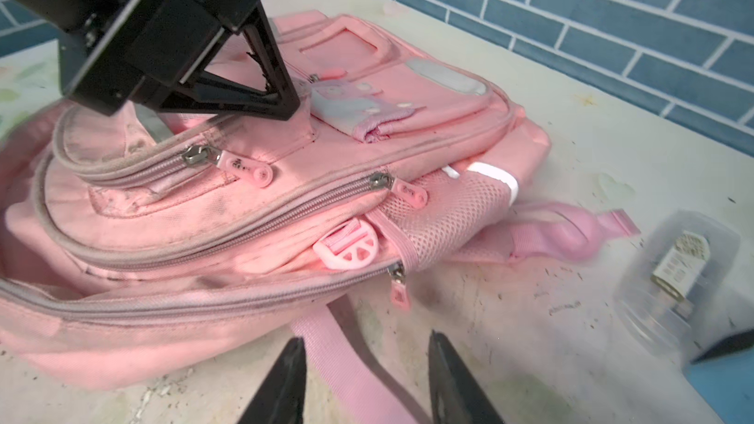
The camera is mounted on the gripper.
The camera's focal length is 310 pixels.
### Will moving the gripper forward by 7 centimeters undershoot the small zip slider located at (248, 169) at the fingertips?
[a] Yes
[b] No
a

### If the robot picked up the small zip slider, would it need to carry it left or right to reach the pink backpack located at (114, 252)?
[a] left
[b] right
a

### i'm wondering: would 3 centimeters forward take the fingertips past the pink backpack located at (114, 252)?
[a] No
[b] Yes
a

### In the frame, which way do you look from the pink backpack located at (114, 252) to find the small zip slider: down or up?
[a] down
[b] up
b

